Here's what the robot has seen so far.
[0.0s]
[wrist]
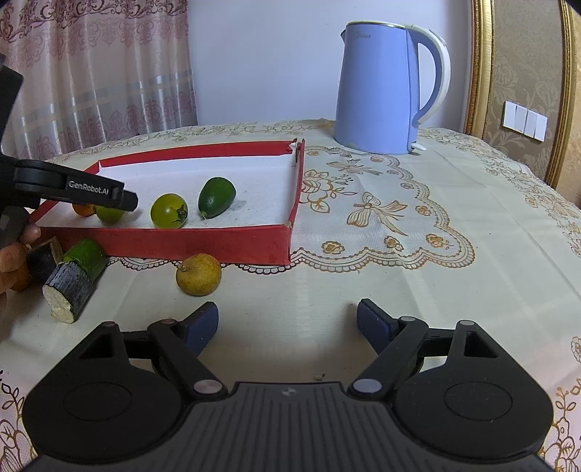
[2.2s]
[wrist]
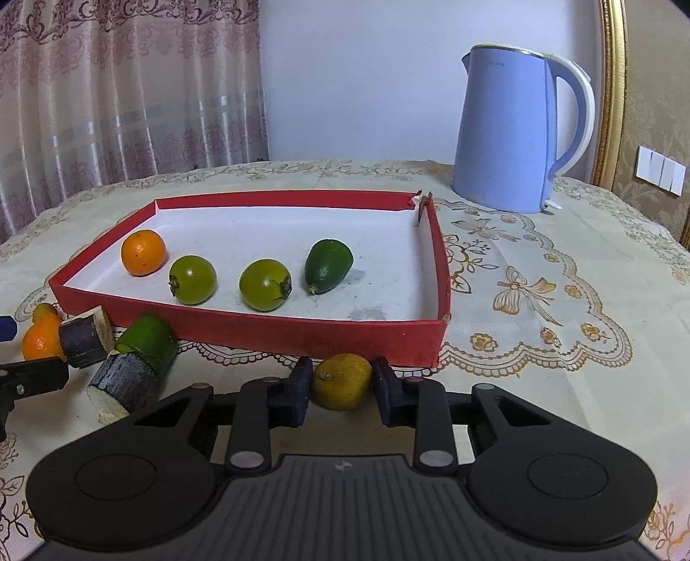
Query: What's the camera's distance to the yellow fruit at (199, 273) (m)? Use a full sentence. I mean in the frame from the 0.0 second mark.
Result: The camera's distance to the yellow fruit at (199, 273) comes out to 0.162 m.
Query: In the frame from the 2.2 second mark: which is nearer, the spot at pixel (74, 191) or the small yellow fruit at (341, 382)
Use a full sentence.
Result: The spot at pixel (74, 191) and the small yellow fruit at (341, 382) differ in depth, and the closer of them is the small yellow fruit at (341, 382).
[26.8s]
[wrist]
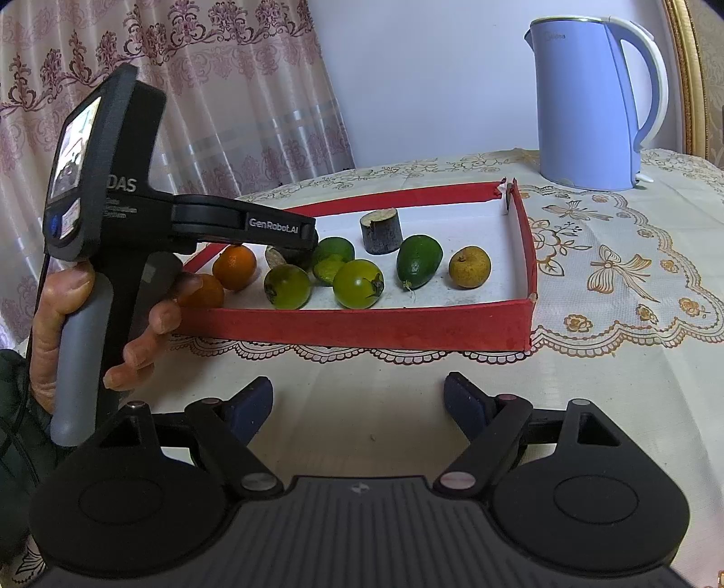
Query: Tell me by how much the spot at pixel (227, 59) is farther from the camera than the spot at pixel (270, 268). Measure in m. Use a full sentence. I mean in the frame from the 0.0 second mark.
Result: The extra depth of the spot at pixel (227, 59) over the spot at pixel (270, 268) is 0.803 m.
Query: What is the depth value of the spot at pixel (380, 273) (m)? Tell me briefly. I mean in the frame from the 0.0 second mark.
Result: The spot at pixel (380, 273) sits 0.188 m from the camera.
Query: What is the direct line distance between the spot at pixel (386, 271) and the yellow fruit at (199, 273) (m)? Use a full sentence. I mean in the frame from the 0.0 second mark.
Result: The real-world distance between the spot at pixel (386, 271) and the yellow fruit at (199, 273) is approximately 0.130 m.
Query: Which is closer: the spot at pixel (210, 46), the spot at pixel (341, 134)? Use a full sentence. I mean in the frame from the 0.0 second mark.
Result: Between the spot at pixel (210, 46) and the spot at pixel (341, 134), the one more in the foreground is the spot at pixel (341, 134).
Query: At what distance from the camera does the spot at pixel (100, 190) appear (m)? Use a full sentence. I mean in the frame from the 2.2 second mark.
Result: Relative to the camera, the spot at pixel (100, 190) sits at a depth of 0.562 m.
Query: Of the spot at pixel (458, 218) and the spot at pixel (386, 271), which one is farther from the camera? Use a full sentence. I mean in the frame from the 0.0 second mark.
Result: When the spot at pixel (386, 271) and the spot at pixel (458, 218) are compared by camera distance, the farther is the spot at pixel (458, 218).
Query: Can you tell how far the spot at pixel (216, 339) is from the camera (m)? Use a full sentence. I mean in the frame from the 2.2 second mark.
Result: The distance between the lens and the spot at pixel (216, 339) is 0.180 m.
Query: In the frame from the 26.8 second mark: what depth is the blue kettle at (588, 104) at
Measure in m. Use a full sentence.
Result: The distance from the camera to the blue kettle at (588, 104) is 0.280 m.
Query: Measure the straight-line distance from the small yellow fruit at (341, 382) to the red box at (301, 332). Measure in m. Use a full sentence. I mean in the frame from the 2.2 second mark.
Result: The distance of the small yellow fruit at (341, 382) from the red box at (301, 332) is about 0.047 m.
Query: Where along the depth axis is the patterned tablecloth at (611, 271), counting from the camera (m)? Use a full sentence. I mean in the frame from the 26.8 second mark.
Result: The camera depth at the patterned tablecloth at (611, 271) is 0.198 m.
